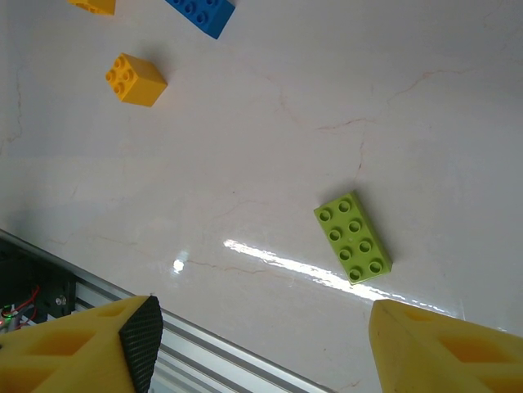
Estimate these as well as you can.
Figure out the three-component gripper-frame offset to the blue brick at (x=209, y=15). Left 4.6 centimeters / up 8.7 centimeters / forward 23.9 centimeters.
